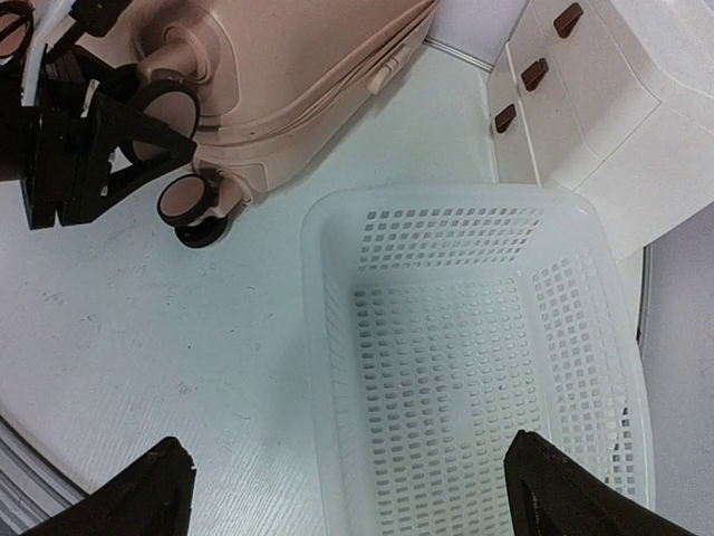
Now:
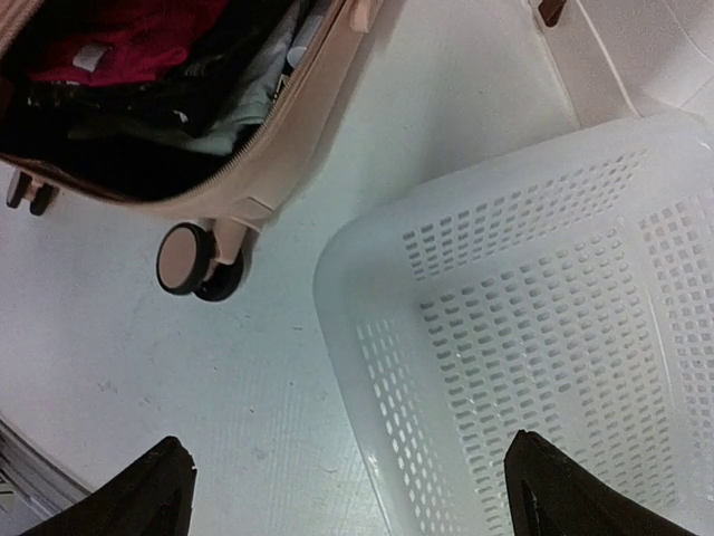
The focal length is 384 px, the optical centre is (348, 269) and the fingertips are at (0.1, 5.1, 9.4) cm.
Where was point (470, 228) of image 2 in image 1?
[411, 229]
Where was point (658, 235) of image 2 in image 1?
[546, 284]
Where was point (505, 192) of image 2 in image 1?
[443, 206]
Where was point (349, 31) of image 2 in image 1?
[364, 88]
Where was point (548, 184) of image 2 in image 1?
[471, 212]
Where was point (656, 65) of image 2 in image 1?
[562, 158]
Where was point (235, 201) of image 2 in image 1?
[253, 163]
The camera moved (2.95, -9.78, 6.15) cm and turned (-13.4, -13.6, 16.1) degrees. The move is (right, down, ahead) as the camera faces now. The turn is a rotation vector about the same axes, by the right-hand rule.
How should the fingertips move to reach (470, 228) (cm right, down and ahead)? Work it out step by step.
Same point in image 1: (411, 229)
Lens distortion: small
Without the rotation = (411, 229) rotated by (13.4, 13.6, -16.1) degrees = (487, 96)
Parallax in y = 96 - 228 = -132 px
Pixels from centre = 96 - 269 = -173 px
Depth = (focal length * move down - pixels from centre * move ahead) / parallax = (384 * (-9.78) - (-173) * 6.15) / (-132) = (-3755.52 - (-1063.95)) / (-132) = -2691.57 / (-132) = 20.4 cm
Right of the camera ~ 6.7 cm
Down from the camera ~ -2.3 cm
Offset = (right, down, depth) - fingertips = (6.7, -2.3, 20.4) - (0.1, 5.1, 9.4) = (6.6, -7.4, 11.0) cm
Between the fingers? no
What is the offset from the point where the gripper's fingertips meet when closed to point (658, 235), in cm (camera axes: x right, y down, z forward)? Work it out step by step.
Same point in image 1: (546, 284)
Lens distortion: large, but it mostly cancels out here
Without the rotation = (546, 284) rotated by (13.4, 13.6, -16.1) degrees = (672, 105)
Parallax in y = 105 - 235 = -130 px
Pixels from centre = 105 - 269 = -164 px
Depth = (focal length * move down - pixels from centre * move ahead) / parallax = (384 * (-9.78) - (-164) * 6.15) / (-130) = (-3755.52 - (-1008.6)) / (-130) = -2746.92 / (-130) = 21.1 cm
Right of the camera ~ 22.0 cm
Down from the camera ~ -2.5 cm
Offset = (right, down, depth) - fingertips = (22.0, -2.5, 21.1) - (0.1, 5.1, 9.4) = (21.9, -7.6, 11.7) cm
Between the fingers? no
